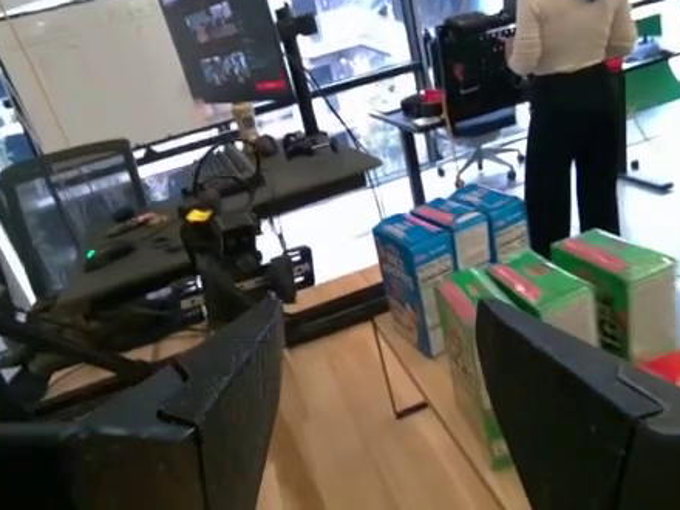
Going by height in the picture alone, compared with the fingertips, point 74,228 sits higher.
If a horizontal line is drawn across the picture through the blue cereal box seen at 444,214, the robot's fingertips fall below it.
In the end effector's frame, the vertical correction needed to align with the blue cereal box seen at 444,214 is 96 mm down.
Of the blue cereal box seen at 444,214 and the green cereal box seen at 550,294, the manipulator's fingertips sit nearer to the green cereal box.
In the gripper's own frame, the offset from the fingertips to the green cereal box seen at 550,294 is 127 mm to the right, 96 mm down and 193 mm forward.
